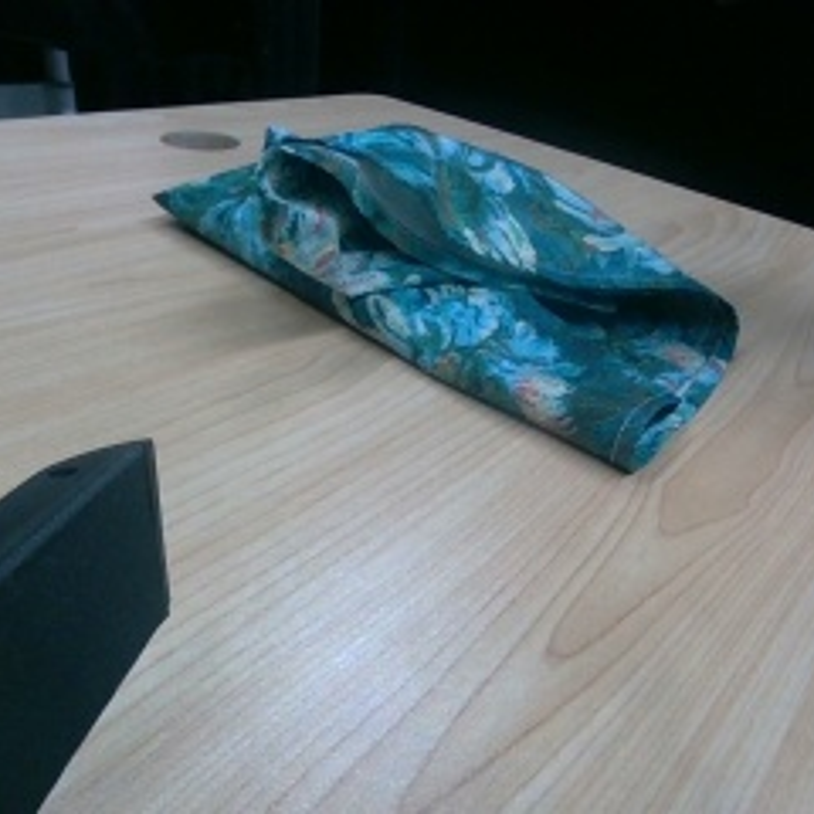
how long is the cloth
18.2 cm
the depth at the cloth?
27.3 cm
